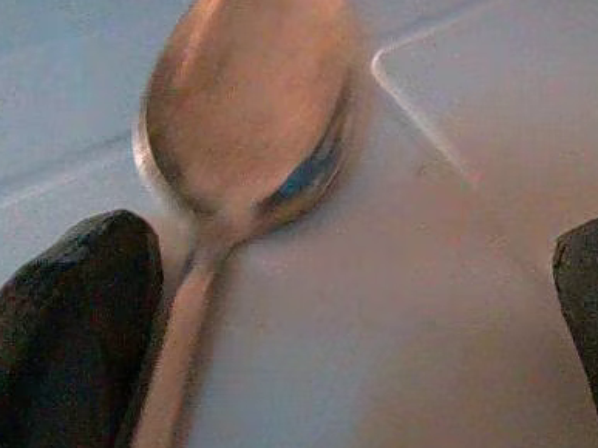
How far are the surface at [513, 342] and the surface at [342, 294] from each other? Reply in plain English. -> About 3.0 cm, straight-line.
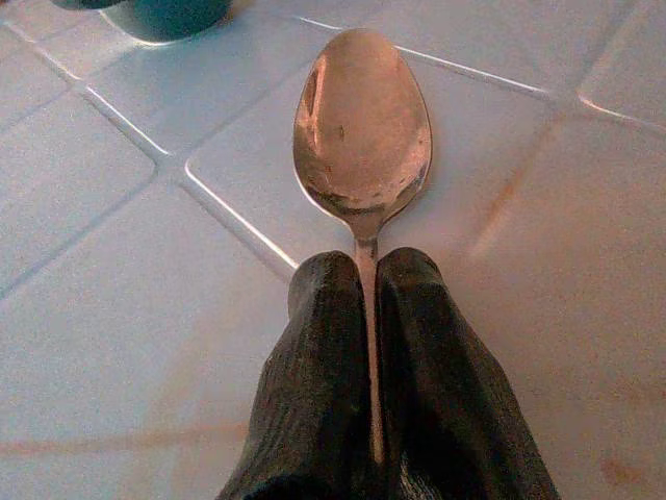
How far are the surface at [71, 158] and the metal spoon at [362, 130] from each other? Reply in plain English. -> About 12.4 cm, straight-line.
